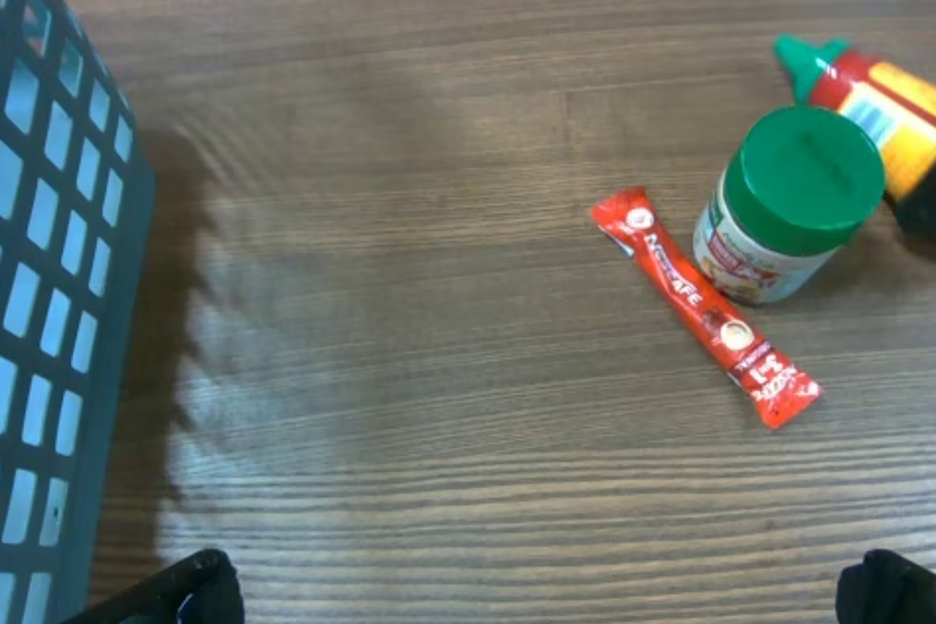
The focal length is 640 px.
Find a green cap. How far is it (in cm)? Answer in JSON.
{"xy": [806, 166], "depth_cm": 28.3}
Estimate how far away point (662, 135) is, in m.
0.386
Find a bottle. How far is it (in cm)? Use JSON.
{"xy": [907, 111], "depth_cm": 33.5}
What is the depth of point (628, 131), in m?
0.387
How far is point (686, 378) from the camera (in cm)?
33.9
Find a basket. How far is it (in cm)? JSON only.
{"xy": [32, 168], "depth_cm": 24.1}
